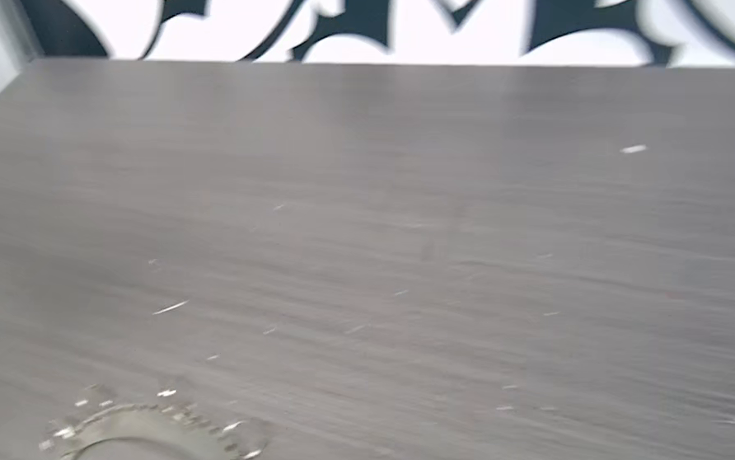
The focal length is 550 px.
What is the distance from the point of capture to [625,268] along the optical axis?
40.2 cm

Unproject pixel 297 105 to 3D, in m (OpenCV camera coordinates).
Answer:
(-0.077, -0.113, 0.583)

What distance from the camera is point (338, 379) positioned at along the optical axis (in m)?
0.347

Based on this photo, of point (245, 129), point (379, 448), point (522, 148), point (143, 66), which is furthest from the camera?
point (143, 66)

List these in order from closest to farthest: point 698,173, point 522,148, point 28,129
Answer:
point 698,173 → point 522,148 → point 28,129

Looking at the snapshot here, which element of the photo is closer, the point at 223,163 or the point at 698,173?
the point at 698,173

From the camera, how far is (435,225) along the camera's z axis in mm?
442

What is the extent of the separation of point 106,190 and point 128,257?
10.7 cm

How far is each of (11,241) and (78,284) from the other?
11.2 centimetres

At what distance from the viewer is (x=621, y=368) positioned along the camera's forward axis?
348mm

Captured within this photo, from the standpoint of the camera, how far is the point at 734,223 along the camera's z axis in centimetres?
42.4

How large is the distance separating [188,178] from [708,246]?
1.283 ft

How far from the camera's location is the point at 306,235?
44.5cm

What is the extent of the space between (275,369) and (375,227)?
14.0 centimetres

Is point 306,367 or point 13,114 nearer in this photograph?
point 306,367

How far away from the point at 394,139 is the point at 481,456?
0.288 meters

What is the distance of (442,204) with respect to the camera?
458 millimetres

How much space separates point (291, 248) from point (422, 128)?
16.9cm

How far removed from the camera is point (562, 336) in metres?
0.364

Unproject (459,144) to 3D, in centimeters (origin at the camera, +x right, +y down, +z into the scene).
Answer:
(6.8, -6.1, 51.1)

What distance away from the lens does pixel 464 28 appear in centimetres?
61.6

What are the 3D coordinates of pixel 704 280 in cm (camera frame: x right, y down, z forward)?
(19.3, 3.4, 39.2)

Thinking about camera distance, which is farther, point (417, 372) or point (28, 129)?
point (28, 129)
